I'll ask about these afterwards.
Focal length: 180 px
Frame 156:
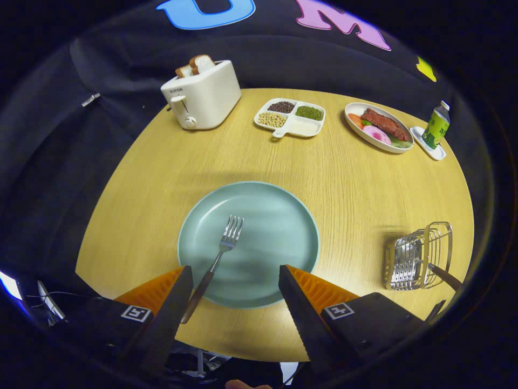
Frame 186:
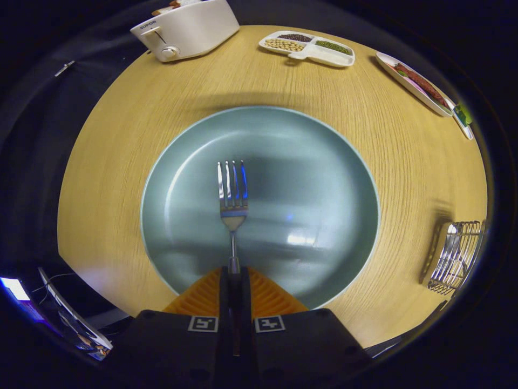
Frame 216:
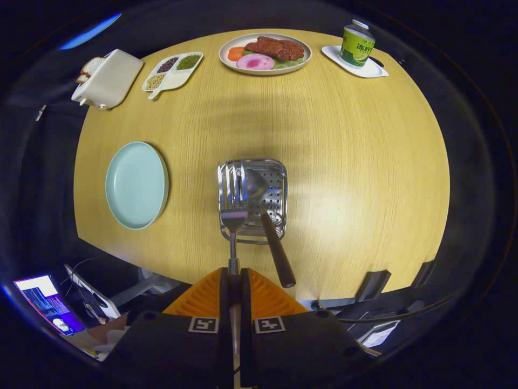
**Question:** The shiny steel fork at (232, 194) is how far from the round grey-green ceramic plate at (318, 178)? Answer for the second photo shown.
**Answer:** Straight line: 8cm.

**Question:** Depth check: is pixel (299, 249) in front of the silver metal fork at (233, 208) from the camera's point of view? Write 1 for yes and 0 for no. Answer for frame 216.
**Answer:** 0

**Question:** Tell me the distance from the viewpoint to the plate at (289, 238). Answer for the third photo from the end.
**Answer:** Roughly 25cm from the viewpoint.

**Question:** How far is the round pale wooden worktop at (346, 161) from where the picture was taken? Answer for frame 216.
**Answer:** Depth: 26cm.

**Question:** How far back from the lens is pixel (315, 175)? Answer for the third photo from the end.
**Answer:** That's 31cm.

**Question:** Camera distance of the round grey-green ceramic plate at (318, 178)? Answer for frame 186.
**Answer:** It's about 16cm away.

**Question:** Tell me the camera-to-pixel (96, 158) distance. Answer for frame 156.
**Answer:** Approximately 55cm.

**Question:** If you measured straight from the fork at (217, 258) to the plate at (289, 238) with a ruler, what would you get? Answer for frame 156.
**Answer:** Estimated: 11cm.

